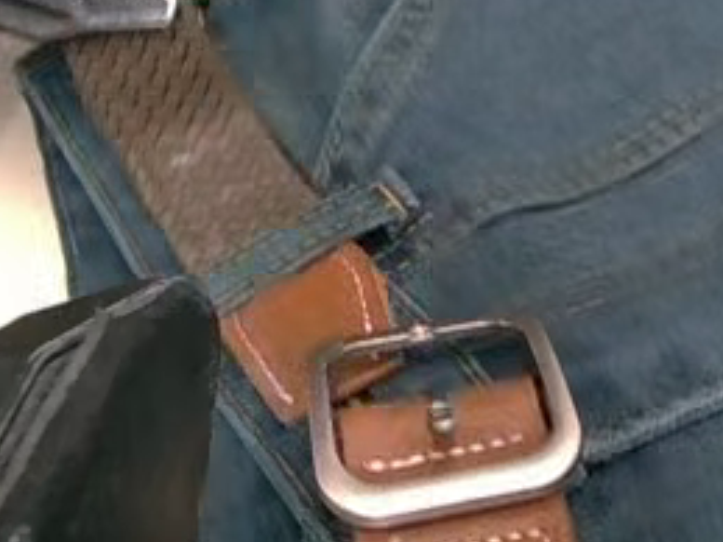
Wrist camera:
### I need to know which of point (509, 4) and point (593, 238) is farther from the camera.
point (509, 4)

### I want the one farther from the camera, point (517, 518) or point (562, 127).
point (562, 127)

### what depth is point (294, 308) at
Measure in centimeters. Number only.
20.7

